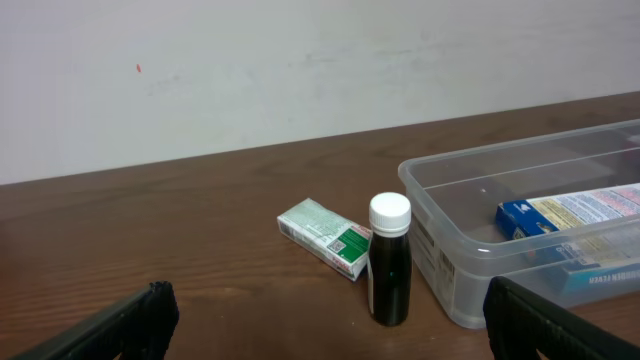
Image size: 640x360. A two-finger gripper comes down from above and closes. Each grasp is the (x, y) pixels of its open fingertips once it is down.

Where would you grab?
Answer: [[356, 237], [425, 239]]

